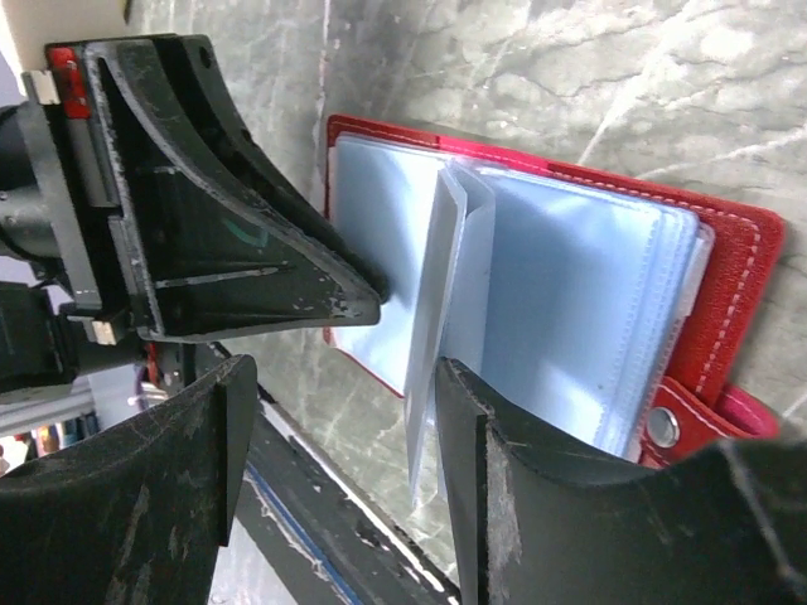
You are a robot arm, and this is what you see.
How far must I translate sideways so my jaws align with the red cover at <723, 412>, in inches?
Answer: 3.6 in to the right
